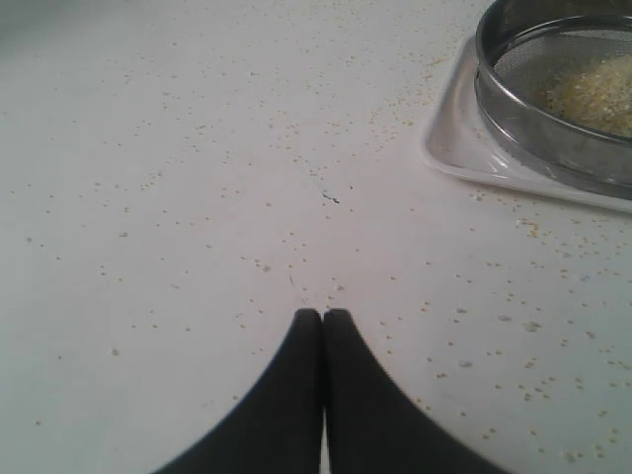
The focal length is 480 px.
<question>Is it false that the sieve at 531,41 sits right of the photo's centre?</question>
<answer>No</answer>
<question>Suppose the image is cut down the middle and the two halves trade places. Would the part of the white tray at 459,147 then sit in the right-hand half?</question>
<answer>No</answer>
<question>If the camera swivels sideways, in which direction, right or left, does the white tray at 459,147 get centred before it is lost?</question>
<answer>Right</answer>
